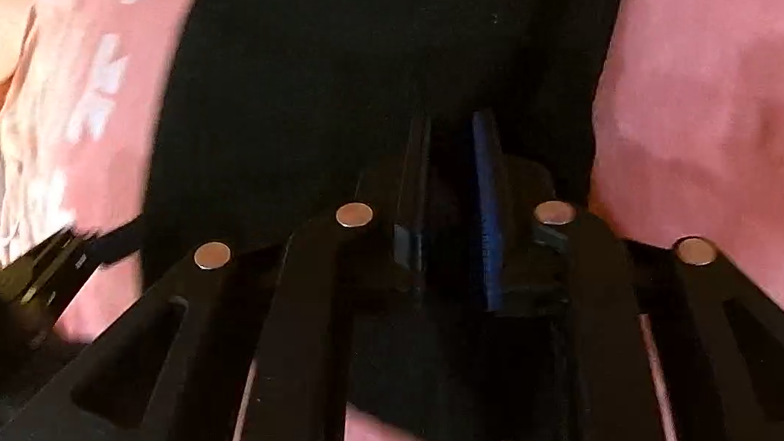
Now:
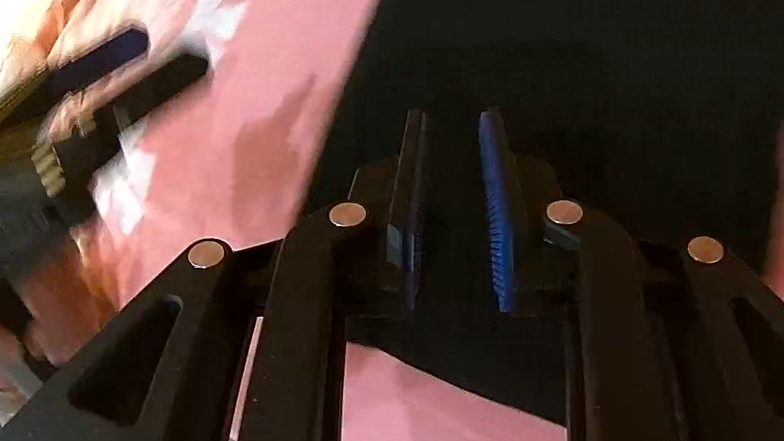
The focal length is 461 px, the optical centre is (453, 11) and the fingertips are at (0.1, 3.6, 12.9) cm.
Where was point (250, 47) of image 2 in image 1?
[131, 98]
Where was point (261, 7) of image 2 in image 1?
[138, 58]
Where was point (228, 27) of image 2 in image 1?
[114, 82]
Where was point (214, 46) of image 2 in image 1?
[105, 103]
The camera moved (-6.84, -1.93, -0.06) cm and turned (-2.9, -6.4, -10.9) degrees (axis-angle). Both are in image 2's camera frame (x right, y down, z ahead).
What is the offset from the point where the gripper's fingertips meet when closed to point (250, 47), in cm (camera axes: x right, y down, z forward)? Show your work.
In image 1: (131, 98)
Lens distortion: too large to triangulate
Depth by eye: about 30.1 cm
Right of the camera: about -14.3 cm
Down from the camera: about 2.6 cm
From the fingertips = (right, down, depth) - fingertips = (-14.3, 2.6, 30.1) - (0.1, 3.6, 12.9) = (-14.4, -1.0, 17.2) cm
Between the fingers? no
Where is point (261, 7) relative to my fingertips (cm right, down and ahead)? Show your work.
In image 1: (138, 58)
Lens distortion: too large to triangulate
Depth by eye: about 32.0 cm
Right of the camera: about -14.2 cm
Down from the camera: about -0.3 cm
From the fingertips = (right, down, depth) - fingertips = (-14.2, -0.3, 32.0) - (0.1, 3.6, 12.9) = (-14.3, -3.9, 19.1) cm
Between the fingers? no
